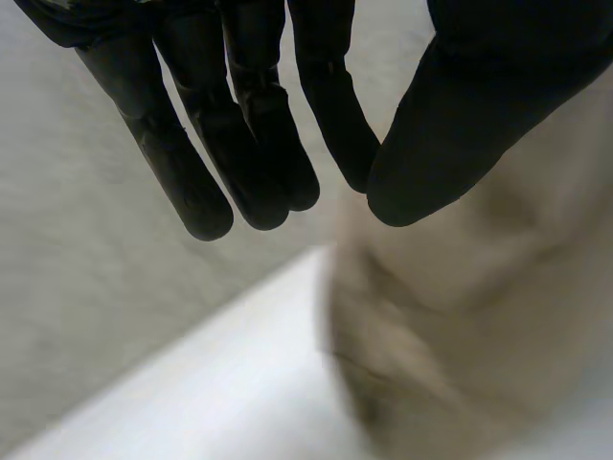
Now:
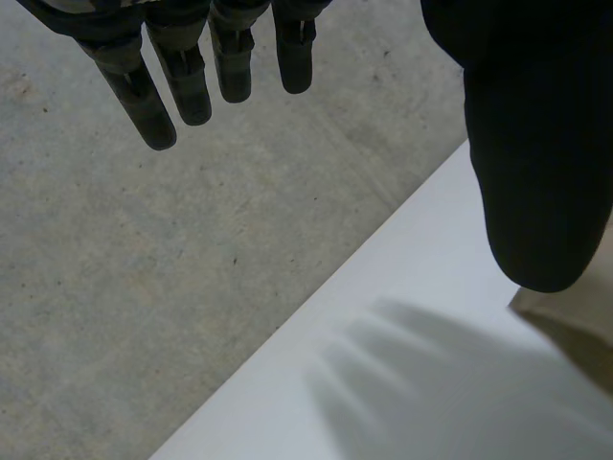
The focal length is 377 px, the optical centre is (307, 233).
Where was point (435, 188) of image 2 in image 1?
[244, 309]
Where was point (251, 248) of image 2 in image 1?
[66, 334]
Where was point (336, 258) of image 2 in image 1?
[150, 352]
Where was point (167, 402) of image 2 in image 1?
out of view
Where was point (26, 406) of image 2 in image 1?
out of view
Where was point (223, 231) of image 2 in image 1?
[41, 314]
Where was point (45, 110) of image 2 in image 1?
out of view
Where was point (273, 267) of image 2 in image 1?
[84, 355]
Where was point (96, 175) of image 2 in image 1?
out of view
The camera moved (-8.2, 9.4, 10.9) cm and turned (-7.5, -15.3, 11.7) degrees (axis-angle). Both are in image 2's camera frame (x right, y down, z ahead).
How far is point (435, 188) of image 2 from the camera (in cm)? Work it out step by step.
Same point in image 1: (244, 309)
Lens distortion: small
Without the rotation = (244, 309) rotated by (7.5, 15.3, -11.7) degrees = (356, 259)
Disparity in x = 356 - 435 = -79 px
Pixels from centre = 356 - 307 = 49 px
Depth = (focal length * move right - pixels from centre * move ahead) / disparity = (377 * (-8.2) - 49 * 10.9) / (-79) = (-3091.4 - 534.1) / (-79) = -3625.5 / (-79) = 45.9 cm
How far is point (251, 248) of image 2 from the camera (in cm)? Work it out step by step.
Same point in image 1: (66, 334)
Lens distortion: small
Without the rotation = (66, 334) rotated by (7.5, 15.3, -11.7) degrees = (210, 305)
Disparity in y = 305 - 248 = 57 px
Pixels from centre = 305 - 233 = 72 px
Depth = (focal length * move down - pixels from centre * move ahead) / disparity = (377 * 9.4 - 72 * 10.9) / 57 = (3543.8 - 784.8) / 57 = 2759 / 57 = 48.4 cm
